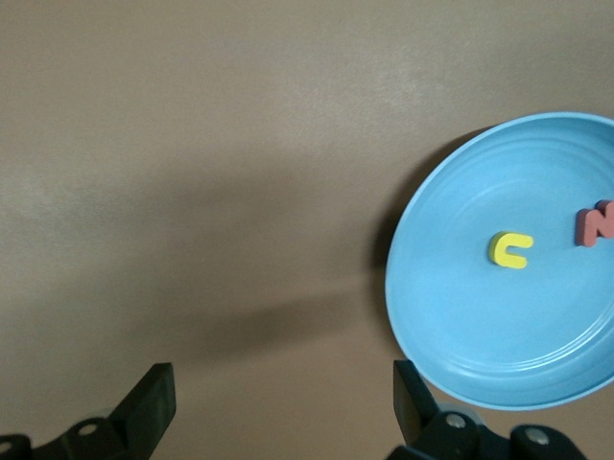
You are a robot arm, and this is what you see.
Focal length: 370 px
**Question:** In this picture, how far from the camera is pixel (537, 363), in cm?
**Answer:** 26.1 centimetres

**Question:** From this vantage point, how far off is pixel (257, 16), in cm?
**Answer:** 21.5 centimetres

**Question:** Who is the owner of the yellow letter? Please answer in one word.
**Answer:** Unknown

**Question:** How far into the scene is pixel (484, 360), counting from the camera, in cm?
**Answer:** 26.1 centimetres

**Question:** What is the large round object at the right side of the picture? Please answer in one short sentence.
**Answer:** It is a light blue plate.

**Question:** Distance between pixel (94, 264) and the blue plate @ (450, 316) please
Use cm.
**Answer:** 24.2 centimetres

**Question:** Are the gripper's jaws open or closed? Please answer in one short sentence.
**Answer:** The gripper's jaws are open.

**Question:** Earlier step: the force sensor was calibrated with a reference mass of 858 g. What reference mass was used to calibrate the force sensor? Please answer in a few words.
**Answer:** A mass of 858 g

